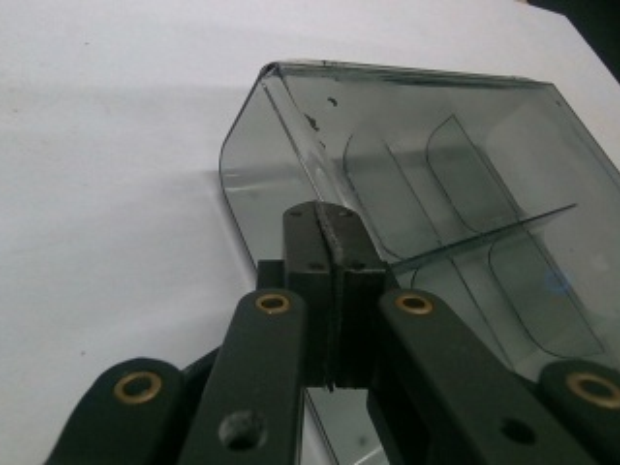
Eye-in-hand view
Depth to the spot at pixel (349, 163), please. Answer in millimetres. 188 mm.
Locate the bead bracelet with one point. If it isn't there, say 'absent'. absent
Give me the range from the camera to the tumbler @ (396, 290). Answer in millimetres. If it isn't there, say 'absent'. absent
The spot at pixel (475, 111) — depth? Answer in millimetres. 218 mm.
Is the box @ (446, 194) in front of the spot at pixel (10, 33), as seen from the camera? True or false? If it isn't there, say 'absent'. False.
